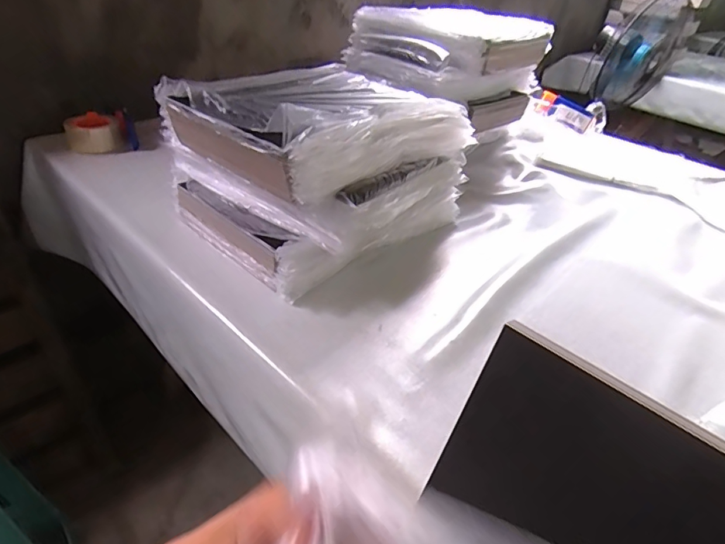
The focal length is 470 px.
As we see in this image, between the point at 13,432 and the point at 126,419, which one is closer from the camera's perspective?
the point at 13,432

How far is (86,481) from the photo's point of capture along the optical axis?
3.693ft

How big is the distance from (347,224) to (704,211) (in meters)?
0.796

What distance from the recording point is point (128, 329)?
117.1cm

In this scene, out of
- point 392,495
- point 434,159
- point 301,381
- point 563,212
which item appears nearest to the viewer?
point 392,495

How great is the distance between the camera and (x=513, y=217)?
88.3 centimetres

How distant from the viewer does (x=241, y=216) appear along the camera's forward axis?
671 millimetres

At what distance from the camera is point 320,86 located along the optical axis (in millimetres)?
802

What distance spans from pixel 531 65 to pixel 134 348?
3.930 feet

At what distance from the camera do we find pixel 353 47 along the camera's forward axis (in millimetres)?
1067

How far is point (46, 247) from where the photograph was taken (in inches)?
41.54

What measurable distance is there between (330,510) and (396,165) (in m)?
0.556

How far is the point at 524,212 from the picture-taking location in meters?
0.901

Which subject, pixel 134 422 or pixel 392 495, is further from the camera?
pixel 134 422

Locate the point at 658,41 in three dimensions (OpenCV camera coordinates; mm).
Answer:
(1106, -859, 1739)

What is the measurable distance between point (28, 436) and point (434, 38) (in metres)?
1.329

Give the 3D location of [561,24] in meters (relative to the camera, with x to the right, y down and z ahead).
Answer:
(1.019, -1.268, 2.384)

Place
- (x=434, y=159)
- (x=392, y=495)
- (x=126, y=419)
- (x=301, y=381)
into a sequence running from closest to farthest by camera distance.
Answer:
(x=392, y=495), (x=301, y=381), (x=434, y=159), (x=126, y=419)

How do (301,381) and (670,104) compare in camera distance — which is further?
(670,104)

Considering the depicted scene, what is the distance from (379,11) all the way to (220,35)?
0.462m

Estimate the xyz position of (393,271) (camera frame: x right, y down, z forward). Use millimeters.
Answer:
(46, 0, 705)

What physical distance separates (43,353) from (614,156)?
1.414 m

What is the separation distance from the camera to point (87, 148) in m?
0.937
